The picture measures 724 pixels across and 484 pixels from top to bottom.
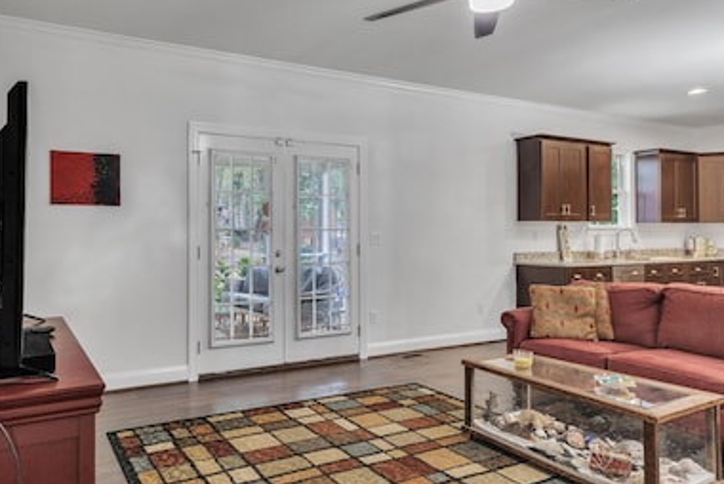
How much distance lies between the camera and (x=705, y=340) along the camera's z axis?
3717 mm

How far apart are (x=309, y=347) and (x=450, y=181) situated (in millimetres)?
2332

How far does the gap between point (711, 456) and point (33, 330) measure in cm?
300

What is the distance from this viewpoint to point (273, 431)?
326cm

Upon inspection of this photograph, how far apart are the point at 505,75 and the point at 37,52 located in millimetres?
4080

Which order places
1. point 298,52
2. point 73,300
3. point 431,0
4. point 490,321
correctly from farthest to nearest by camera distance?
point 490,321
point 298,52
point 73,300
point 431,0

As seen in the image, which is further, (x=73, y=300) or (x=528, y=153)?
(x=528, y=153)

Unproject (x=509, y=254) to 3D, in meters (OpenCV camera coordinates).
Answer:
(1.61, 0.13, 6.46)

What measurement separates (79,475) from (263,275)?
3.50 metres

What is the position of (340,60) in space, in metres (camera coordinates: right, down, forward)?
(-0.21, -1.59, 4.67)

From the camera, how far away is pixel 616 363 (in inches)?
140

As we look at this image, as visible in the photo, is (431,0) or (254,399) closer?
(431,0)

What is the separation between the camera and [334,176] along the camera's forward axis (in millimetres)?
5033

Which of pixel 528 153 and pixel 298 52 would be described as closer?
pixel 298 52

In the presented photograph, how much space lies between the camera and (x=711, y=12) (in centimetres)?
402

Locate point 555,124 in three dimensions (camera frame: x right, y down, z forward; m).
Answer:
(2.24, -1.41, 6.87)

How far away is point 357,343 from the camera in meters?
5.19

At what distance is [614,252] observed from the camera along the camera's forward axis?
7464mm

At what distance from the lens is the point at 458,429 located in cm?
345

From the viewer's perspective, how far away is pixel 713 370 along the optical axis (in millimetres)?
3321

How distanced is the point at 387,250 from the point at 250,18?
2.63 m

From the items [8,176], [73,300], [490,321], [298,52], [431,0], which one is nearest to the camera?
[8,176]

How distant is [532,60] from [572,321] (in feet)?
7.47
